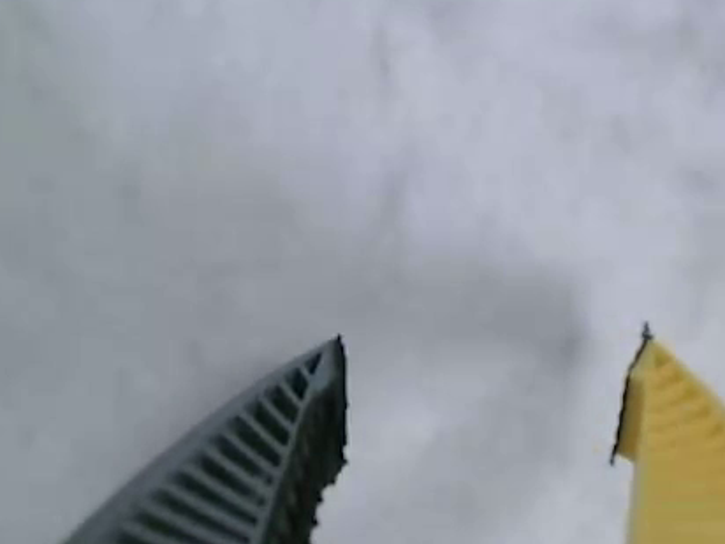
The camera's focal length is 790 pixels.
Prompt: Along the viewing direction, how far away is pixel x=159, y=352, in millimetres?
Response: 140

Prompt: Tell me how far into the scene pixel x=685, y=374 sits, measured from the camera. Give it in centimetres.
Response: 11.6

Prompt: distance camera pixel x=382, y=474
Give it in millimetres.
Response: 139

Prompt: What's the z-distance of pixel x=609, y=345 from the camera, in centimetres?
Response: 13.1

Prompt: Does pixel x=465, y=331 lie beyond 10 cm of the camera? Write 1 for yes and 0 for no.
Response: 1

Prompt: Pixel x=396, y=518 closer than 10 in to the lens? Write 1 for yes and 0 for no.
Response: 1

